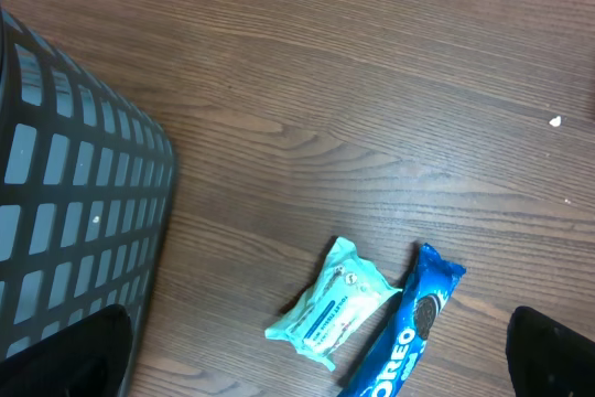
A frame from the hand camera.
> The teal packet near (350, 290), left of the hand or right of it?
Right.
> In the approach direction, what's the distance between the fingertips and the teal packet near (350, 290)?
About 0.21 m.
